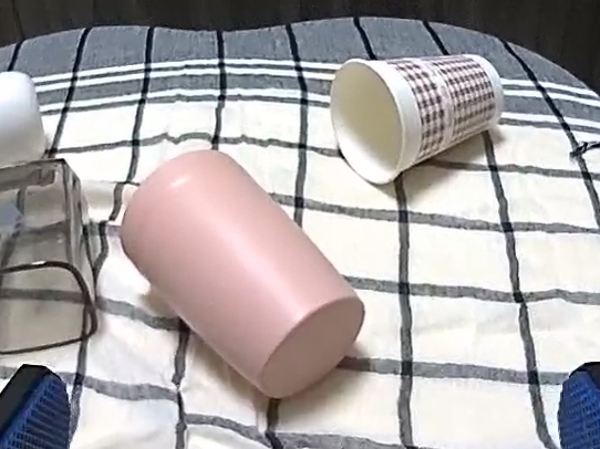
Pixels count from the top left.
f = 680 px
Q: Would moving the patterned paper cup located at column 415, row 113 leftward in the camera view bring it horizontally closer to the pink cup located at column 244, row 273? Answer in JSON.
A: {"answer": "yes"}
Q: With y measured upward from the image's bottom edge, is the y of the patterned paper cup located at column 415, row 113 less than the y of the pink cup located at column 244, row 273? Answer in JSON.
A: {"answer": "no"}
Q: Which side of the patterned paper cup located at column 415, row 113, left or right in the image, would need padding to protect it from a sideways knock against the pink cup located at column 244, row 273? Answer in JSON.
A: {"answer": "left"}
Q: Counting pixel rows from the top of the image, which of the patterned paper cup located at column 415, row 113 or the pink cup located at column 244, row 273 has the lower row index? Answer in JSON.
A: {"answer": "the patterned paper cup"}
